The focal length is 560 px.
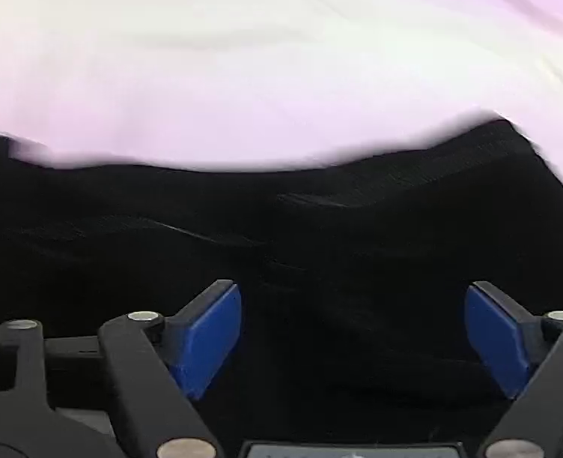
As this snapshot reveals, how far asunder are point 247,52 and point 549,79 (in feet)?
1.139

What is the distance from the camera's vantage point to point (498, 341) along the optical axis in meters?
0.113

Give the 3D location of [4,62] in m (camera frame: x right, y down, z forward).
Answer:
(-0.227, -0.124, 0.387)

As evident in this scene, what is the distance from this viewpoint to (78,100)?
383 mm

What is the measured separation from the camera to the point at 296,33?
0.496 metres

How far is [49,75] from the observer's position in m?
0.392

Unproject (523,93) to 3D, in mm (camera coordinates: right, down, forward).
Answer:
(248, -137, 515)

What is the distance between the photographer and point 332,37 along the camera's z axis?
50.1cm

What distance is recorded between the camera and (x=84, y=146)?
35.7cm

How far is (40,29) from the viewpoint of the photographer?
0.422 meters

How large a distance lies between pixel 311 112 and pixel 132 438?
1.243ft

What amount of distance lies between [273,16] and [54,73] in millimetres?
223

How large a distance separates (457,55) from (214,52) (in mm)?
257

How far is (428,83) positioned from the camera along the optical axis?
0.488 metres

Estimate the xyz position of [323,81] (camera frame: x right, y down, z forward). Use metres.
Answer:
(0.034, -0.125, 0.456)

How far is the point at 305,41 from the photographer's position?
1.605 ft

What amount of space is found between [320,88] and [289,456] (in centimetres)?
41.3
